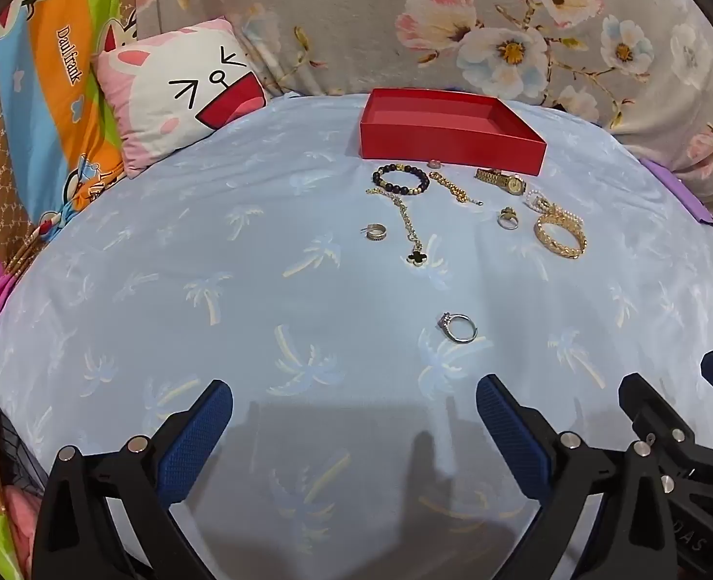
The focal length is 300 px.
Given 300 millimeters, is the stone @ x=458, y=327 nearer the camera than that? yes
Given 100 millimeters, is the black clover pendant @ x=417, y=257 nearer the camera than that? no
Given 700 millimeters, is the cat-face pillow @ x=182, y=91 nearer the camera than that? yes
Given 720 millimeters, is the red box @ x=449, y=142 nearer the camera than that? yes
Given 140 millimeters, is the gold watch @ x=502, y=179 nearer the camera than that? no
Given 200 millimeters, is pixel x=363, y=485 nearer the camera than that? yes
